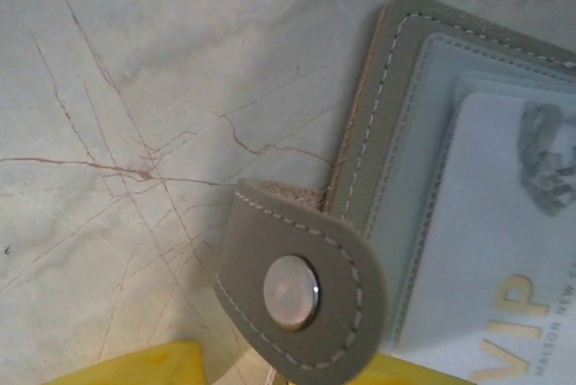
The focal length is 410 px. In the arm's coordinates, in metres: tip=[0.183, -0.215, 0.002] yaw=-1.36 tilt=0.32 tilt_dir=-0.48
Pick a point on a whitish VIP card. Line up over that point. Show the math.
Whitish VIP card: pixel (489, 320)
Going straight down, the gripper lands at: (243, 353)
Error right in the image ≈ 0.055 m
Error up in the image ≈ 0.008 m
Image right, in the arm's axes = (cos(yaw), sin(yaw)) = (cos(-1.36), sin(-1.36)) = (0.209, -0.978)
Image up, in the arm's axes = (-sin(yaw), cos(yaw)) = (0.978, 0.209)
Move = error right × image right + error up × image up = 0.055 × (0.209, -0.978) + 0.008 × (0.978, 0.209) = (0.019, -0.052) m
Target = tip + move = (0.183, -0.215) + (0.019, -0.052) = (0.202, -0.267) m
Length of the move = √(0.019² + (-0.052)²) = 0.055 m
Lined up before moving (within 0.02 m)? 0.055 ≥ 0.02, so no
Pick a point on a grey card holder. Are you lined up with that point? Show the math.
Grey card holder: pixel (377, 201)
Going straight down, the gripper lands at: (243, 353)
Error right in the image ≈ 0.025 m
Error up in the image ≈ 0.037 m
Image right, in the arm's axes = (cos(yaw), sin(yaw)) = (cos(-1.36), sin(-1.36)) = (0.209, -0.978)
Image up, in the arm's axes = (-sin(yaw), cos(yaw)) = (0.978, 0.209)
Move = error right × image right + error up × image up = 0.025 × (0.209, -0.978) + 0.037 × (0.978, 0.209) = (0.041, -0.017) m
Target = tip + move = (0.183, -0.215) + (0.041, -0.017) = (0.224, -0.232) m
Length of the move = √(0.041² + (-0.017)²) = 0.044 m
Lined up (within 0.02 m)? 0.044 ≥ 0.02, so no
